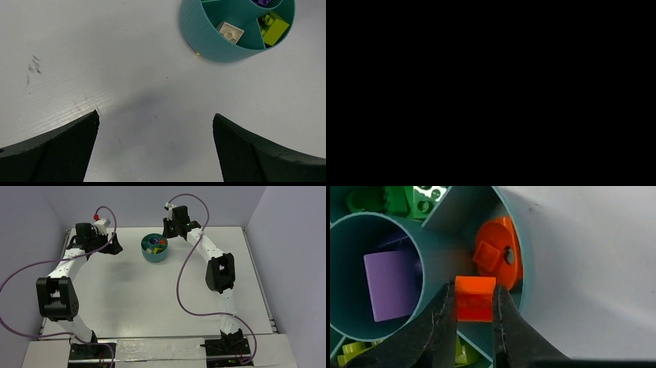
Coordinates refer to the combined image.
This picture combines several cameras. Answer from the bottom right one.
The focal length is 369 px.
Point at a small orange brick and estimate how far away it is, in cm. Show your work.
Pixel: (474, 296)
Opposite edges: (475, 275), (475, 321)
Size in the image = 321 - 275 = 46 px
True size ≈ 1.8 cm
Distance = focal length * true size / size in the image = 369 * 1.8 / 46 = 14.4 cm
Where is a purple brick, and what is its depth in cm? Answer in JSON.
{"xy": [391, 287], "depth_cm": 17.0}
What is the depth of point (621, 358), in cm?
26.1
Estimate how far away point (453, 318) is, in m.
0.129
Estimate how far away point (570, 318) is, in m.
0.269
